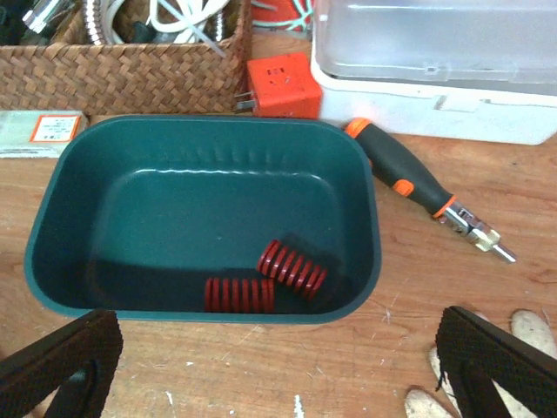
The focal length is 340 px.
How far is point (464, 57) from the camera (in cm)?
27.1
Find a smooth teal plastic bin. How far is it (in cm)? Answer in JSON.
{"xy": [210, 126], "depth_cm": 28.6}
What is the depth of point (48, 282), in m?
0.231
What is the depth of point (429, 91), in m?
0.298
